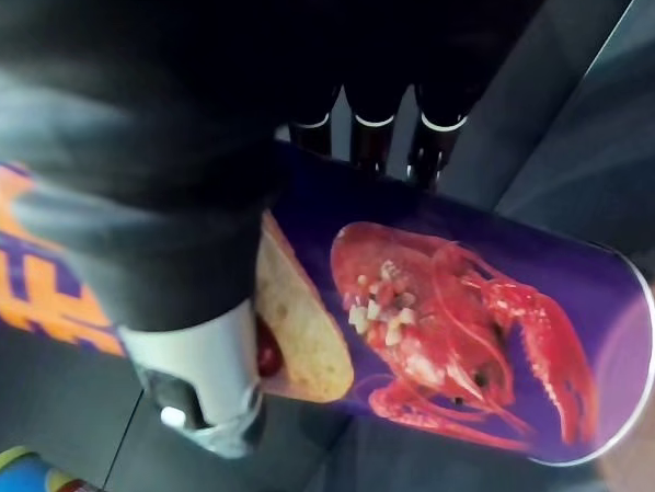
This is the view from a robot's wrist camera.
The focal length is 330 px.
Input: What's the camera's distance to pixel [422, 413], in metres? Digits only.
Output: 0.097
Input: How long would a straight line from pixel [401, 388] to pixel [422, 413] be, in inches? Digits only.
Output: 0.4
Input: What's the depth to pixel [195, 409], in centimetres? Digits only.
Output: 6.8
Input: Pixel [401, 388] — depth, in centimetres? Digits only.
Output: 9.4
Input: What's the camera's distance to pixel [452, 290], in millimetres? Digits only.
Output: 92
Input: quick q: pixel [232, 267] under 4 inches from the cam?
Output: yes
